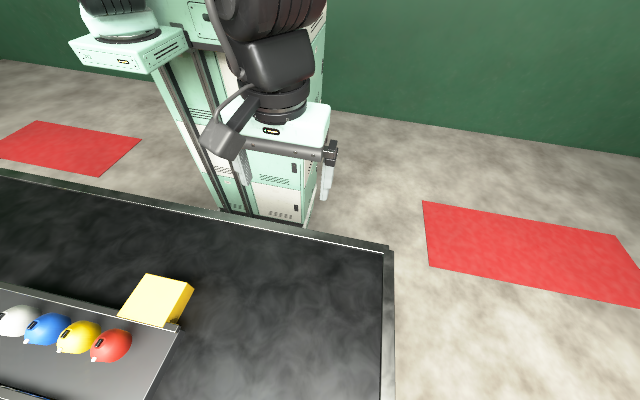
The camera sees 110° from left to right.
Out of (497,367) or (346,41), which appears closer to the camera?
(497,367)

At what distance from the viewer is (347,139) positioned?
87.64 inches

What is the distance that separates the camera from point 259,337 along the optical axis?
1.404 feet

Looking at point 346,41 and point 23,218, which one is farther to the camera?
point 346,41

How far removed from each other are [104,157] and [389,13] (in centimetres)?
262.5

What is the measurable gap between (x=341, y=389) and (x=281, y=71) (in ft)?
1.578

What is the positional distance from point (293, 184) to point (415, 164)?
139.9 centimetres

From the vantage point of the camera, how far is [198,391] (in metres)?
0.376

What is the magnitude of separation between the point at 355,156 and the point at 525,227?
54.87 inches

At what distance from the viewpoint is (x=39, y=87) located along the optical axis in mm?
2523

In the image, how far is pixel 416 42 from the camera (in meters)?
1.930

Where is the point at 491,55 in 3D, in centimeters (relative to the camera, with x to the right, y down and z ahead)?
(144.3, -121.6, 189.8)

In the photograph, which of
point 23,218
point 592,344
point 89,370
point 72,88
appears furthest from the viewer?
point 72,88

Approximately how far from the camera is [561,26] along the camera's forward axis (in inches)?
66.36

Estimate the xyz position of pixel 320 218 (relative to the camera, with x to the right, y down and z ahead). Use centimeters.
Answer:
(0.4, 13.3, 162.6)

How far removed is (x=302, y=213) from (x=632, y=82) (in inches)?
114.90

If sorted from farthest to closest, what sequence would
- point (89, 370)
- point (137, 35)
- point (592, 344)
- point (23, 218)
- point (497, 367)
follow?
point (592, 344)
point (497, 367)
point (23, 218)
point (137, 35)
point (89, 370)

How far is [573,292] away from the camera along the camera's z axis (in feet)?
4.516

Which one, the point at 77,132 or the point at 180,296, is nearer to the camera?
the point at 180,296

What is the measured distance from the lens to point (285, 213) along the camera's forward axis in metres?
1.307

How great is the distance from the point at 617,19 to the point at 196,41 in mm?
2776

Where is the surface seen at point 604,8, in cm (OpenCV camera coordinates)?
(198.8, -133.8, 157.6)

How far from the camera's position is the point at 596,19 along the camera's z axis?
1624mm
